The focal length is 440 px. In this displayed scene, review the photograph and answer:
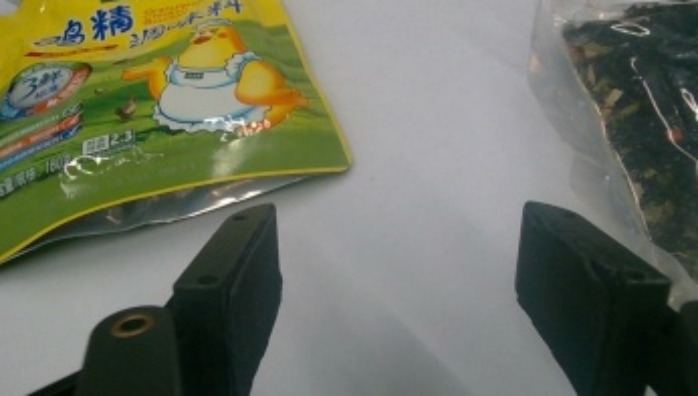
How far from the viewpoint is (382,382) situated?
12.7 centimetres

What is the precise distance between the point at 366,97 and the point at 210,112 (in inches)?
2.76

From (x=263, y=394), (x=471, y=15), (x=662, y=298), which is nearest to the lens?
(x=662, y=298)

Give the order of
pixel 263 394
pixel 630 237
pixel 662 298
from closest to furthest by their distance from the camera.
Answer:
pixel 662 298, pixel 263 394, pixel 630 237

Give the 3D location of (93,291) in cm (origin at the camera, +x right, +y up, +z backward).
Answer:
(-8.6, -3.2, -15.0)

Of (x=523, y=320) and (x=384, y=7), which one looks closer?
(x=523, y=320)

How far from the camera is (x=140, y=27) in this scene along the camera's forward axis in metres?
0.225

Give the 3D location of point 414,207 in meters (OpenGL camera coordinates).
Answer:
(0.025, -0.003, -0.164)

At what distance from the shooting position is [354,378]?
12.8 centimetres

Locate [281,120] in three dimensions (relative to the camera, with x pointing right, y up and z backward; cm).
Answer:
(-2.6, 3.0, -17.3)

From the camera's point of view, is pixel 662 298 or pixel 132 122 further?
pixel 132 122

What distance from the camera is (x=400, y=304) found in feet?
0.463

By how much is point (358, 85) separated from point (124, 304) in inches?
5.24

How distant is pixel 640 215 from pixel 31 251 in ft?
0.702

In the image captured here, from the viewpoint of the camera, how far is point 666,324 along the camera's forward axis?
0.066m

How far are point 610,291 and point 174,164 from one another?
139 mm

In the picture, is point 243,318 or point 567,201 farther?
point 567,201

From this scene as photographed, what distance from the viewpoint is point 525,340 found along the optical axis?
0.132m

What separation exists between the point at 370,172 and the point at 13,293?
13.2 centimetres

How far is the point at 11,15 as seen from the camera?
0.773 feet

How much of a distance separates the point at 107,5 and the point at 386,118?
0.529 feet

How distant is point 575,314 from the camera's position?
0.077 metres

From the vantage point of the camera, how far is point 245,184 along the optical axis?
0.541 feet
